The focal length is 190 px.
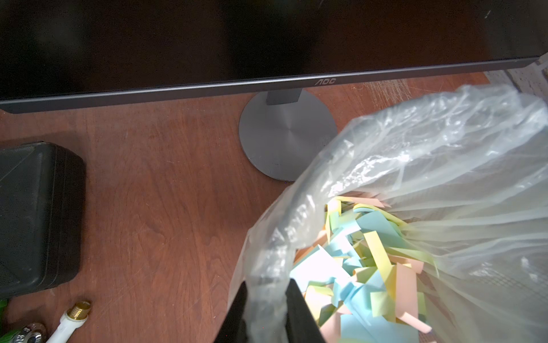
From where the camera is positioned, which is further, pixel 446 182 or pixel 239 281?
pixel 239 281

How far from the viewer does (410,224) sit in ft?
0.633

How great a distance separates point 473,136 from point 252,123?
29.5 cm

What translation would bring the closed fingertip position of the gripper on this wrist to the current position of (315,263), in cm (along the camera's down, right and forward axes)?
(2.4, 4.0, 7.7)

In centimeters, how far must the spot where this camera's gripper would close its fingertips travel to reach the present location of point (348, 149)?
7.5

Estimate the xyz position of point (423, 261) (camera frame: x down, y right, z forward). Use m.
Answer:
(0.082, 0.153, 0.192)

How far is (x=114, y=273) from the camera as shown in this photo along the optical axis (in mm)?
283

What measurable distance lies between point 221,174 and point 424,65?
30.8cm

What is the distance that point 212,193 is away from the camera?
33.0 cm

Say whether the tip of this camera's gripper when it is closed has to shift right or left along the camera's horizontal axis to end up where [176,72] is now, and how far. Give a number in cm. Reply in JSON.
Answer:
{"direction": "left", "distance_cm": 8.1}

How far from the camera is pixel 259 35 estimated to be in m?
0.153

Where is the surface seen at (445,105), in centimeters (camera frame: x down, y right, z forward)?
(-3.6, 9.8, 10.8)

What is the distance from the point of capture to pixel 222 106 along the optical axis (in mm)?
379

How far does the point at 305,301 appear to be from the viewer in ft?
0.252

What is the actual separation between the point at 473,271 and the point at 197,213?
333mm

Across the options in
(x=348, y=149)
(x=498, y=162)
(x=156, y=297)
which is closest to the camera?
(x=348, y=149)

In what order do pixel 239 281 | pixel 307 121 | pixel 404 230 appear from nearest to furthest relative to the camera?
pixel 404 230, pixel 239 281, pixel 307 121

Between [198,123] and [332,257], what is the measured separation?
1.020ft

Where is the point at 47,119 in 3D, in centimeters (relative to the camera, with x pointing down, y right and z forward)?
(-9.0, -39.0, 33.6)

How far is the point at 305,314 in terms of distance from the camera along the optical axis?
0.230ft

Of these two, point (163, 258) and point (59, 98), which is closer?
point (59, 98)

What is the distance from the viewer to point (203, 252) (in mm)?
303

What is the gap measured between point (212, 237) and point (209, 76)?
0.228 metres

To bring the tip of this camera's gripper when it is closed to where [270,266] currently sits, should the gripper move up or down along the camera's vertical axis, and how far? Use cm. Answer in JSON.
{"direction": "up", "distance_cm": 1.8}

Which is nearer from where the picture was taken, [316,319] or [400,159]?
[400,159]

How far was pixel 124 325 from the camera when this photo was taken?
0.268m

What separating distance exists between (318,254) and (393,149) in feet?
0.336
